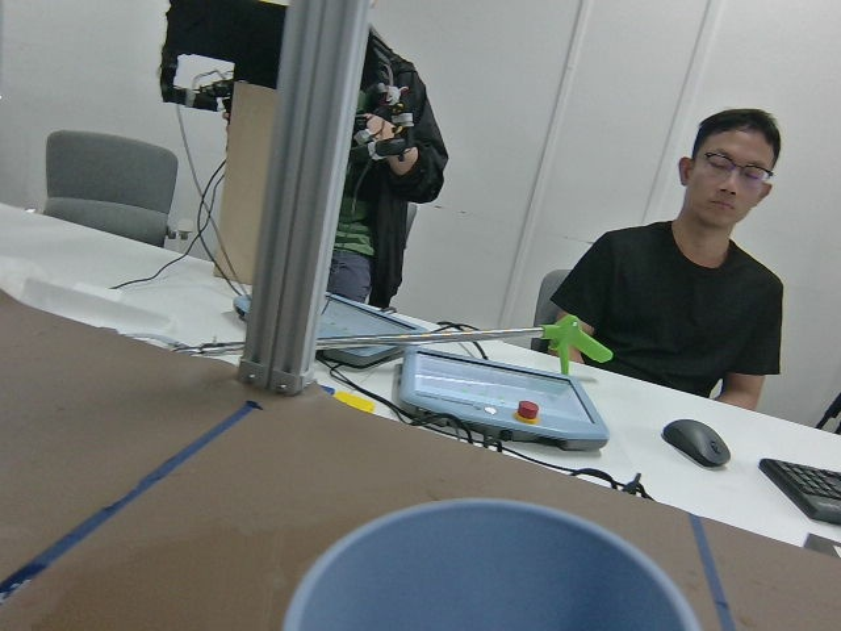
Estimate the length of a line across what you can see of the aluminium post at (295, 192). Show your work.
Actual size ~ 6.6 cm
Edge pixels: (266, 188), (341, 200)
Size in the image = sqrt((341 - 266)**2 + (200 - 188)**2) = 76 px
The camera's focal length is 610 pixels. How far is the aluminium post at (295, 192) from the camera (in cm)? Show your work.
Depth = focal length * actual size / size in the image = 610 * 6.6 / 76 = 53.0 cm
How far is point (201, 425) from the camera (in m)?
0.50
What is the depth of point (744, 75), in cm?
216.4
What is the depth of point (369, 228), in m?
1.63
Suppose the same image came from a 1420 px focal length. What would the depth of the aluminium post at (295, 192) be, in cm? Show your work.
Depth = focal length * actual size / size in the image = 1420 * 6.6 / 76 = 123.3 cm
